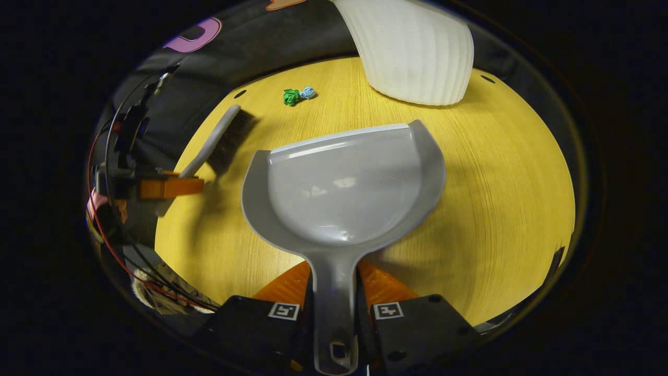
Q: I need to know which is nearer the camera, the surface at (249, 220) or the surface at (355, 70).
A: the surface at (249, 220)
Q: Give the depth of the dustpan at (344, 194) relative to the camera. Measure in cm.
A: 17.1 centimeters
Q: Tell me the distance between the camera and the surface at (397, 176). Measure in cm.
A: 16.4 centimeters
Q: So how far is the dustpan at (344, 194) from the surface at (395, 250) in cm?
A: 8.2 centimeters
